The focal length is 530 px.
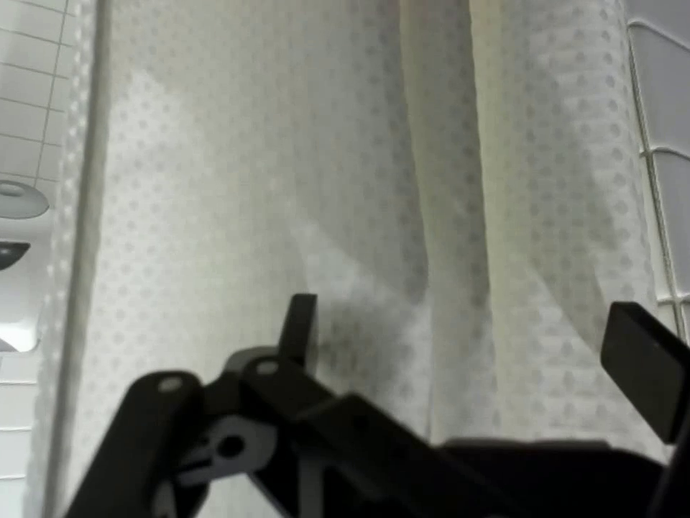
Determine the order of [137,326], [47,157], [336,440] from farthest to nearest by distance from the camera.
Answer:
1. [47,157]
2. [137,326]
3. [336,440]

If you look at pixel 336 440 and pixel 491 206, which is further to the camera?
pixel 491 206

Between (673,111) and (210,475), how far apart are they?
289 millimetres

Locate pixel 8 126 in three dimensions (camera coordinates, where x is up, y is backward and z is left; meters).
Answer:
(0.232, -0.946, 0.586)

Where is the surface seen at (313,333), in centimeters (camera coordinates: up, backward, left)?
(-2.1, -14.6, 0.9)

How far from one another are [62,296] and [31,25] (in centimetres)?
106.6

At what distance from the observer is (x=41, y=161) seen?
3.122 ft

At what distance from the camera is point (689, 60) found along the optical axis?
0.297 meters

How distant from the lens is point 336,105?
0.171m

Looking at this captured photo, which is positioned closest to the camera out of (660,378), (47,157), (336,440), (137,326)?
(336,440)

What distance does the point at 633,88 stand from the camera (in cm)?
27.1

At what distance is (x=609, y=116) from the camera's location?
0.608ft

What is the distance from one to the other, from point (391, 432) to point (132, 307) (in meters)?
0.114

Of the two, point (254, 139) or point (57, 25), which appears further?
point (57, 25)

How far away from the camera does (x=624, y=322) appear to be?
14.6 centimetres

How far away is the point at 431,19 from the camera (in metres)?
0.187

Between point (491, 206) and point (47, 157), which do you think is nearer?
point (491, 206)

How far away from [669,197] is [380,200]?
0.176 metres

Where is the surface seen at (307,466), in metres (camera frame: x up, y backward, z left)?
(-0.037, -0.094, 0.007)

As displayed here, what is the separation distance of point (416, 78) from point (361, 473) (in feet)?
0.476

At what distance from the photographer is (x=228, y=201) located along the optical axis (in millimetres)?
176

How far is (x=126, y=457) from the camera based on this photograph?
0.088 metres

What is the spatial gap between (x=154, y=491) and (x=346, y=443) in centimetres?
3.0
